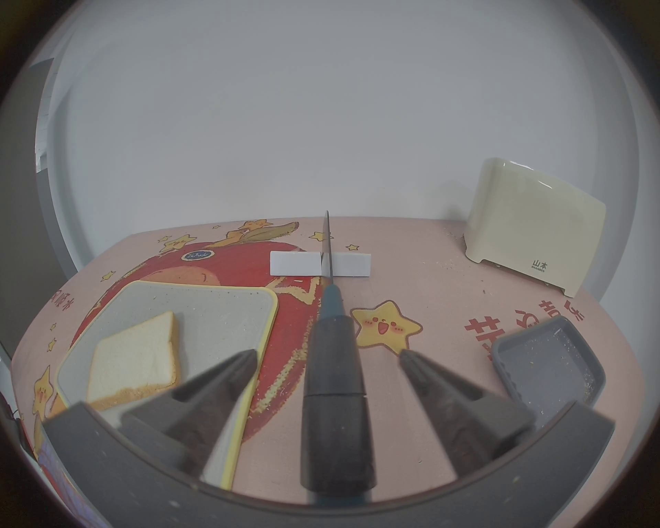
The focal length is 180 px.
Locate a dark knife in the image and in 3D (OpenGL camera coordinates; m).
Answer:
(334, 358), at (0.002, -0.038, -0.067)

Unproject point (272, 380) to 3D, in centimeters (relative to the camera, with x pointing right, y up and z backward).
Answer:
(-3.9, -7.9, -10.5)

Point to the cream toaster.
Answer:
(533,234)

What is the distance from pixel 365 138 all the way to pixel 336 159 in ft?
0.248

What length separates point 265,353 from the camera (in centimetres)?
12.2

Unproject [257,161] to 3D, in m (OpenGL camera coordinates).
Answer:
(-0.154, 0.221, -0.333)

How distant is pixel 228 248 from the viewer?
0.273m

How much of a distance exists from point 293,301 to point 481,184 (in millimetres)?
333

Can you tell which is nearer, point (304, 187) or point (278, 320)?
point (278, 320)

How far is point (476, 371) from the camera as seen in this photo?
99mm

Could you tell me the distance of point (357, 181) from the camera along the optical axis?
14.34 inches

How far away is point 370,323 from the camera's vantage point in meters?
0.148

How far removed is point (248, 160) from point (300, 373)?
1.319 ft

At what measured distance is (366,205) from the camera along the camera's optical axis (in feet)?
1.283

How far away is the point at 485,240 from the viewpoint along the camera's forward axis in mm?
207

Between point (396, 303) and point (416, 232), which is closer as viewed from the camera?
point (396, 303)

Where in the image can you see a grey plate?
(549, 363)

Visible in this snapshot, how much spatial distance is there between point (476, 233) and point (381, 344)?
0.229 m

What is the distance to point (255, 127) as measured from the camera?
295mm

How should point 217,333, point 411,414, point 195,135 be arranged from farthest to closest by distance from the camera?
point 195,135
point 217,333
point 411,414
